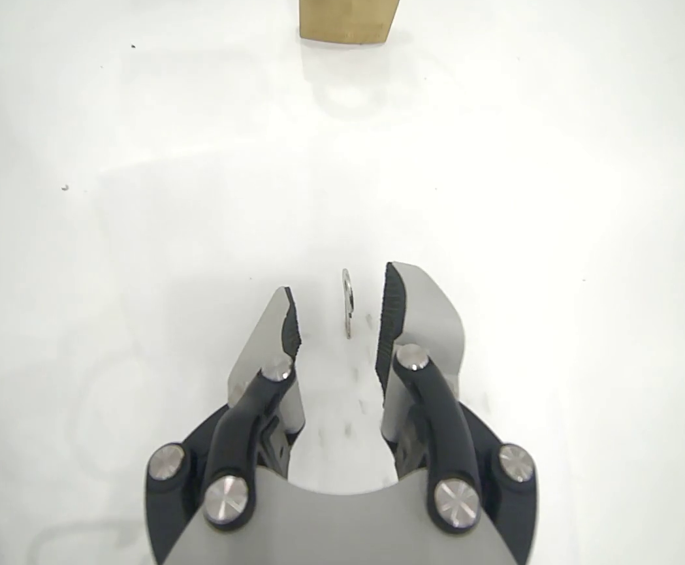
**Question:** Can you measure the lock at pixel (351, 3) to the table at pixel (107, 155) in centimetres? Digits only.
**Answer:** 13.3

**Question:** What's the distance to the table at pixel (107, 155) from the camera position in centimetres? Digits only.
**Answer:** 14.2

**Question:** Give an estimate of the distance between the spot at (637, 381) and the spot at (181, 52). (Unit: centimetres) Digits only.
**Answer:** 30.8

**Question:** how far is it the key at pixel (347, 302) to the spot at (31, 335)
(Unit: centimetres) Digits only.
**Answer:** 15.6

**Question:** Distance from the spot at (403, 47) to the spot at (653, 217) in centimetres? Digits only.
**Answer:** 17.5

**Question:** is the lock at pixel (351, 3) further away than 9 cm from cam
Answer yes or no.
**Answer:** Yes.

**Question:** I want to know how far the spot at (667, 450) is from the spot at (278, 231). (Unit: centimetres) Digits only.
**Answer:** 26.8

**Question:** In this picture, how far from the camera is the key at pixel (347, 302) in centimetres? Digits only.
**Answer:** 15.4

